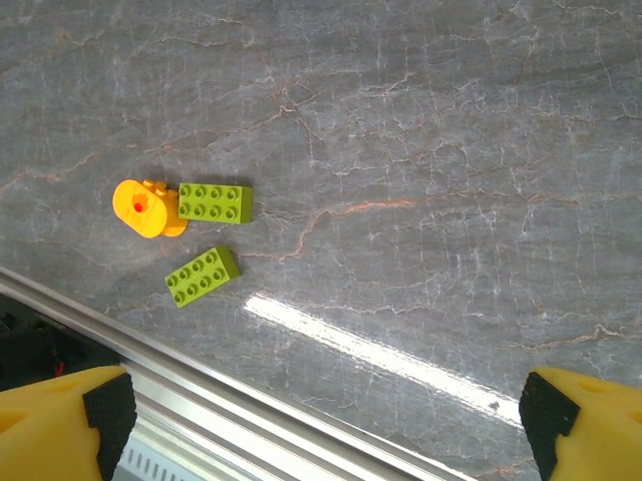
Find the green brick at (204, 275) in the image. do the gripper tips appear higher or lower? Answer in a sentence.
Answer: The gripper tips are lower in the image.
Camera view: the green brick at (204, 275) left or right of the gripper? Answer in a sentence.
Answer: With respect to the fingers, the green brick at (204, 275) is located on the left.
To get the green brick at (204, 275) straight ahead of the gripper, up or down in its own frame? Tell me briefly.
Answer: Shift down.
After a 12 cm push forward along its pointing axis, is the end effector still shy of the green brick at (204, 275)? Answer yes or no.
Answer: yes
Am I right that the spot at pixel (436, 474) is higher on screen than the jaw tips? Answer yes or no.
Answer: No.
